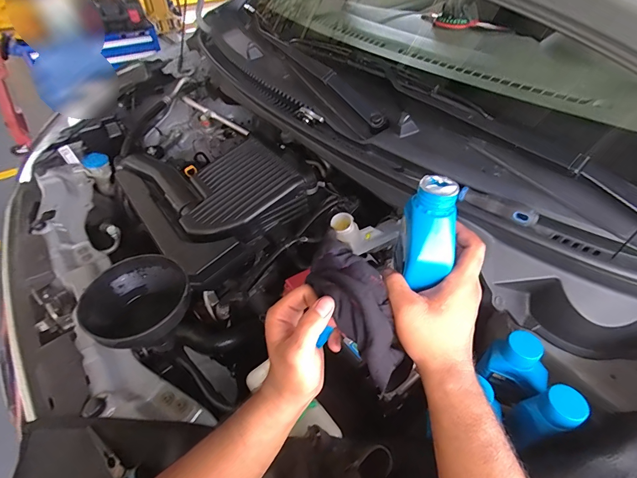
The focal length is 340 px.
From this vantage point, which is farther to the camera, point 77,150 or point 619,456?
point 77,150

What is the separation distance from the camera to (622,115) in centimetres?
52.2

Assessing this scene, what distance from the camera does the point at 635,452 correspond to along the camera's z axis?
32.5cm

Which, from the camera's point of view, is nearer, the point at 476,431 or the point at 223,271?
the point at 476,431

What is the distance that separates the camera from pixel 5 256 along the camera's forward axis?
29.16 inches

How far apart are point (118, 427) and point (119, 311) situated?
0.152 meters

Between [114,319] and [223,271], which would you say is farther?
[223,271]

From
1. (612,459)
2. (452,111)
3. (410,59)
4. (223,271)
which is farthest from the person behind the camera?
(410,59)

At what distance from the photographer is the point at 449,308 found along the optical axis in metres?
0.308

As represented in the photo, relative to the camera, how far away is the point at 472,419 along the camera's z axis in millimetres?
278

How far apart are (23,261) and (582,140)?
1020 millimetres

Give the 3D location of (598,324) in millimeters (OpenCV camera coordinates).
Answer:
(367, 112, 452)

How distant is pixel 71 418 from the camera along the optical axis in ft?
1.527

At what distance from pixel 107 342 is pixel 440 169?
19.09 inches

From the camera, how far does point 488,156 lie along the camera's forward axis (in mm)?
495

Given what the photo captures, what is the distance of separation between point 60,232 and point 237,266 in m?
0.410

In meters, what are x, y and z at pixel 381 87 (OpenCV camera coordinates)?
(0.127, -0.305, 0.694)

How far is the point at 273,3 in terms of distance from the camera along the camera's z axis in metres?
1.245

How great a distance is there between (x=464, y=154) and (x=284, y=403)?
0.412 metres

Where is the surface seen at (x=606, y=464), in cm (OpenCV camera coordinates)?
(26.9, 21.0, 32.1)

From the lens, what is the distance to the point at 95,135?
1.020m

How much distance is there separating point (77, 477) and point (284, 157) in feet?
2.026

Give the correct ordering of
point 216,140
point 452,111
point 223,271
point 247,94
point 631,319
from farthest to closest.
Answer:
point 216,140, point 247,94, point 223,271, point 452,111, point 631,319
